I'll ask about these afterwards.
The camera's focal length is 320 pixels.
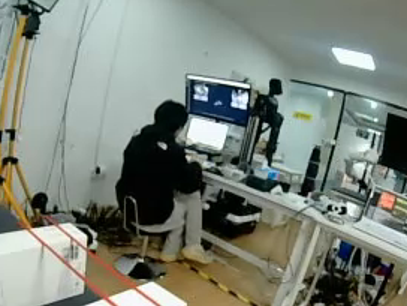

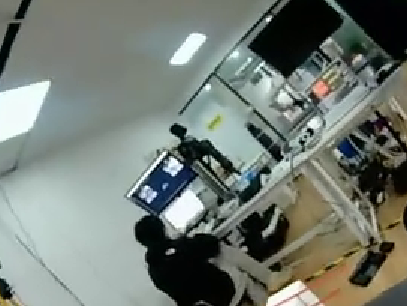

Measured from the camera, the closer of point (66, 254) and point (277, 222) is point (66, 254).
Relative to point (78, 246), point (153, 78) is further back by 1.73 m.
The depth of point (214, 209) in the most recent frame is 2.69 m.
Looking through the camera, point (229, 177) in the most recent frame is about 3.81 m away.
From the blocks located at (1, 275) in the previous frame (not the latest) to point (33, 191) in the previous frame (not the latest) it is 2.42 m.
